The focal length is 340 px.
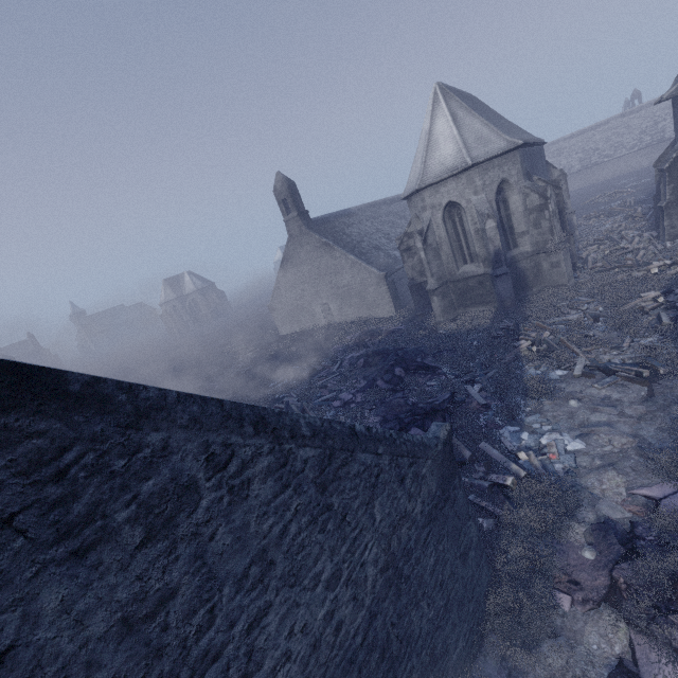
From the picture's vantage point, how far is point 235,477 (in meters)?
2.72

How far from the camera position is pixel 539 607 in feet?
17.8

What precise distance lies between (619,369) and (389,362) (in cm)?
819

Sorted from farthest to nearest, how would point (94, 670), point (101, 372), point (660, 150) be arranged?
point (101, 372), point (660, 150), point (94, 670)

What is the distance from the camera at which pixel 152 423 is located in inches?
91.3

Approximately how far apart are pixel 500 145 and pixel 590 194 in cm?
4188

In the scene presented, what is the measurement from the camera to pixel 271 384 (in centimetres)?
2102

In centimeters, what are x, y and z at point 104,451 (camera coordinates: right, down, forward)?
(-146, 70, 211)

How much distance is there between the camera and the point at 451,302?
1952cm

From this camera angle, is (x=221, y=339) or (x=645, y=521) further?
(x=221, y=339)

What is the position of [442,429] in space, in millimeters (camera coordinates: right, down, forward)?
(1648, 1446, 5410)

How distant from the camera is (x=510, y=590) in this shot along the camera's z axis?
5.71m

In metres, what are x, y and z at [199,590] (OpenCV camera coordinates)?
(-1.01, 1.82, 2.45)

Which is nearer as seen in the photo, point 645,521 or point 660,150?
point 645,521

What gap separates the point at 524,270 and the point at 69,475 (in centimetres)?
2020

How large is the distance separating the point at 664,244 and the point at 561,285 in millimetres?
6024

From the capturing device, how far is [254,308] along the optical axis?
226ft

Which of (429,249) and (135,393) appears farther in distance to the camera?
(429,249)

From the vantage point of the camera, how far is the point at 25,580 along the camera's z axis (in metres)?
1.82

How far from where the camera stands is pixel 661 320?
37.2ft

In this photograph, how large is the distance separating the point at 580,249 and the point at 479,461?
22.2 metres

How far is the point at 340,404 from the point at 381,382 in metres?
2.06

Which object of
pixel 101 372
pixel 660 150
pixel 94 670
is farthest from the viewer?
pixel 101 372
